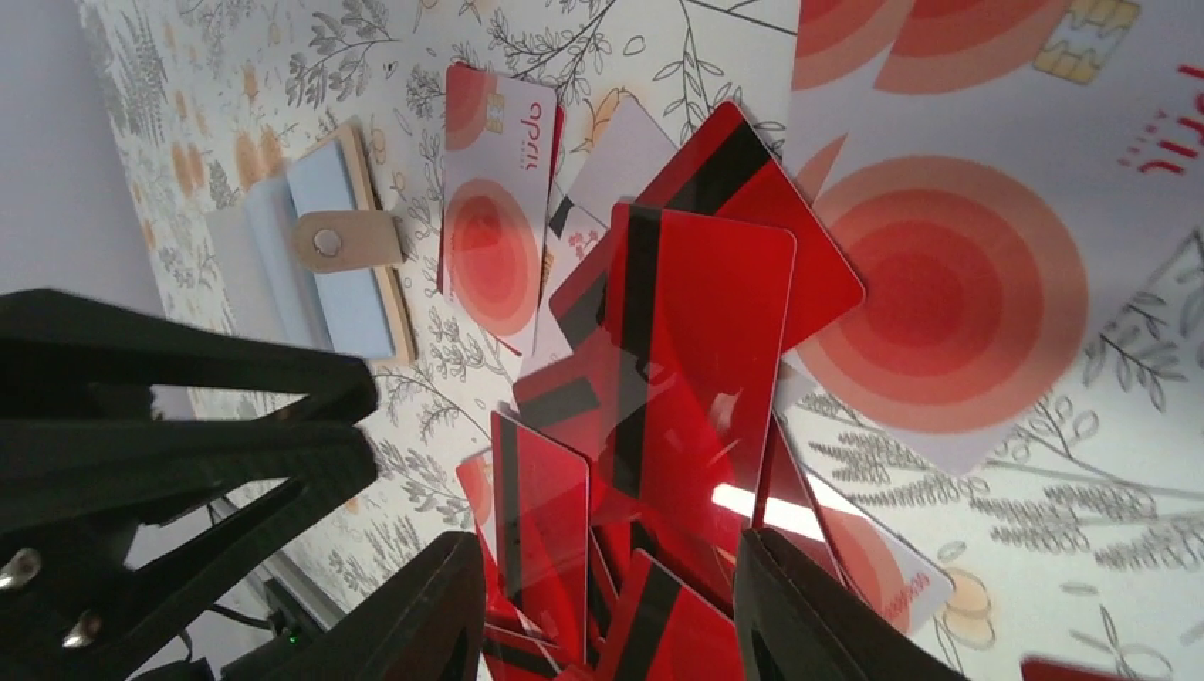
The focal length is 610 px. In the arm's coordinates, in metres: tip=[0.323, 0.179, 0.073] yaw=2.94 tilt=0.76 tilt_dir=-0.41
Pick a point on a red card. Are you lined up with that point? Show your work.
Red card: at (541, 474)
Where the gripper would land if it went straight down: (815, 427)
Error right in the picture ≈ -0.096 m
Error up in the picture ≈ -0.047 m
Picture right, in the arm's axes = (cos(yaw), sin(yaw)) = (cos(2.94), sin(2.94)) = (-0.980, 0.200)
Picture up, in the arm's axes = (-sin(yaw), cos(yaw)) = (-0.200, -0.980)
Move = error right · picture right + error up · picture up = -0.096 · (-0.980, 0.200) + (-0.047) · (-0.200, -0.980) = (0.103, 0.027) m
Target = tip + move = (0.323, 0.179) + (0.103, 0.027) = (0.426, 0.206) m
Distance to move = √(0.103² + 0.027²) = 0.106 m
Lined up (within 0.02 m)? 0.106 ≥ 0.02, so no
